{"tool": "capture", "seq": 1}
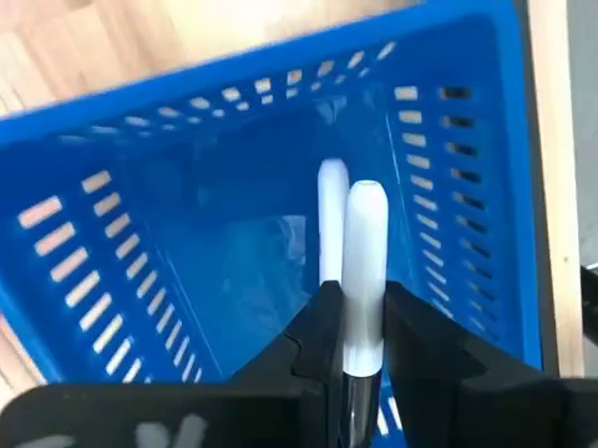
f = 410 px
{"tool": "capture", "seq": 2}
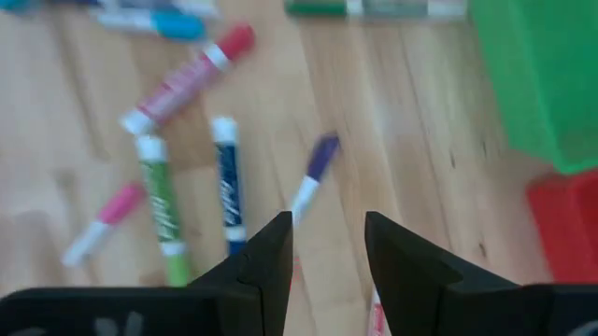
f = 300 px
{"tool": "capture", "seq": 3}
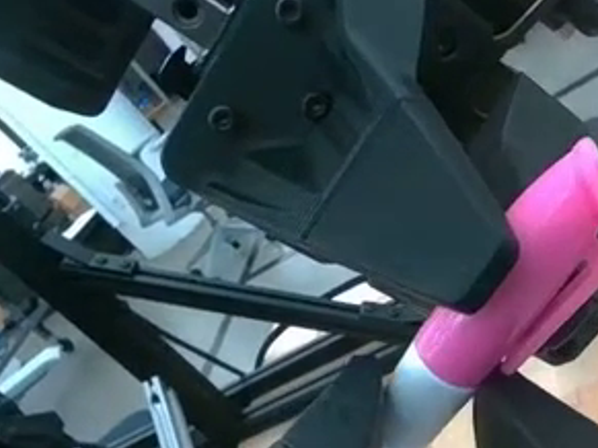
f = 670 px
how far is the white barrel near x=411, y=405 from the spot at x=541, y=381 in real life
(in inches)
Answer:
Around 14.9 in, point to point.
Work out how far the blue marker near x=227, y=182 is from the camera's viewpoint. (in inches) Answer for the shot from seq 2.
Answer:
The depth is 8.9 in.
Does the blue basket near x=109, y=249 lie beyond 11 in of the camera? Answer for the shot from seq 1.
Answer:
no
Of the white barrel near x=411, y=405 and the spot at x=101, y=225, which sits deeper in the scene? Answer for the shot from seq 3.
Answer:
That would be the spot at x=101, y=225.
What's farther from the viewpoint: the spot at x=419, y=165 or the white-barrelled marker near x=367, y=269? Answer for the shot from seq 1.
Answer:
The spot at x=419, y=165.
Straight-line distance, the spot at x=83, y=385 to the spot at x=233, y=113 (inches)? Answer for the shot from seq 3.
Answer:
About 136.2 in, straight-line.
